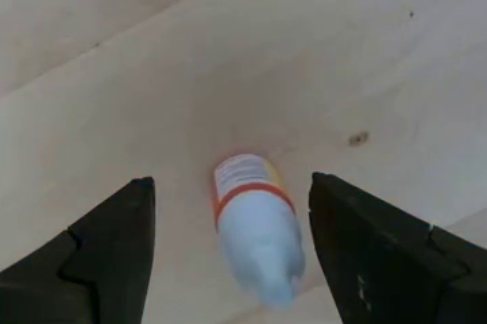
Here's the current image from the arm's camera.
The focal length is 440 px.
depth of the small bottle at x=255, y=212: 9 centimetres
